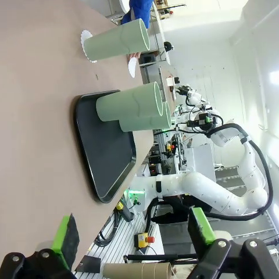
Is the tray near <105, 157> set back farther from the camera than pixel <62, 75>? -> Yes
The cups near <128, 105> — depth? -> About 49.5 cm
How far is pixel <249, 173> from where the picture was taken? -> About 97.0 cm
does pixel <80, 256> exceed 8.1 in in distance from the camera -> Yes
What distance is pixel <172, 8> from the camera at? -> About 438.8 cm
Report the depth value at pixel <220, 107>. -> About 529.1 cm
